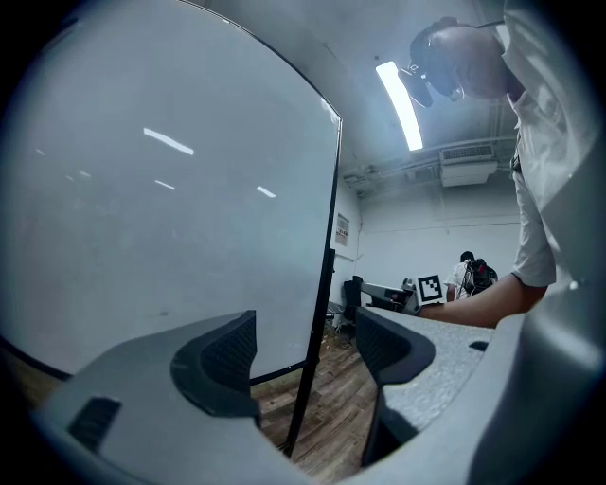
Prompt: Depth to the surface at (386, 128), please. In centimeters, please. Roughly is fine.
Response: about 177 cm

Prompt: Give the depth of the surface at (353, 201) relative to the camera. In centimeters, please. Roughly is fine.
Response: about 325 cm

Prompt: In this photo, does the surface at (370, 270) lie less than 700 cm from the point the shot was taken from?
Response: yes

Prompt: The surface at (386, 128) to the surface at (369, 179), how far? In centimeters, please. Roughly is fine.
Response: about 119 cm

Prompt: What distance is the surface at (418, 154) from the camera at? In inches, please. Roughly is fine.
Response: about 77 in

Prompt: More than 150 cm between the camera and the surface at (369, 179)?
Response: yes

